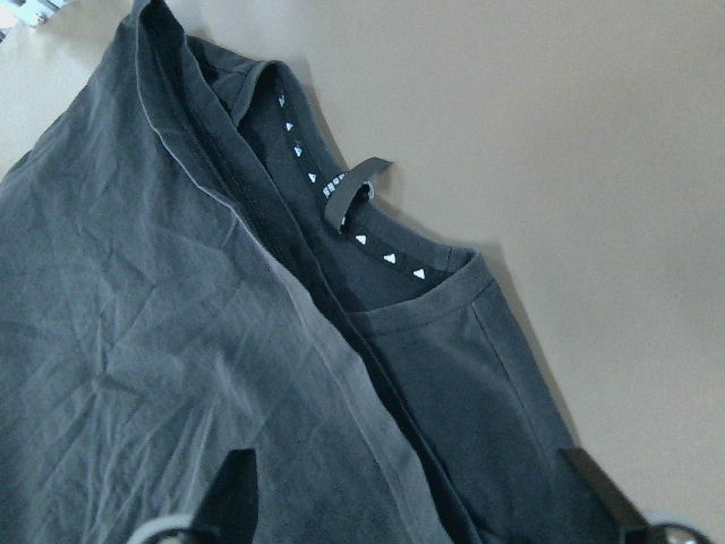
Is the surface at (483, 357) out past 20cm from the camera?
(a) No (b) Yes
(b)
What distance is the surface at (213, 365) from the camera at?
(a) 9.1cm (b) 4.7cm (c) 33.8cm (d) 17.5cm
(c)
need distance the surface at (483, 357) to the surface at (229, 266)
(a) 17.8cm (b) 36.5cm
(a)
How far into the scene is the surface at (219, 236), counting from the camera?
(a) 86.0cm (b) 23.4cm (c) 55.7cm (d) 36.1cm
(d)
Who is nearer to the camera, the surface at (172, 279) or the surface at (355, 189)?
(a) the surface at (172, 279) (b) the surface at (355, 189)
(b)
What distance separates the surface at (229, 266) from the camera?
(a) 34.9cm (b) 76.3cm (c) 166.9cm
(a)
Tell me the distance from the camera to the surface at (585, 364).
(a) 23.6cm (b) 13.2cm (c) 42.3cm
(a)
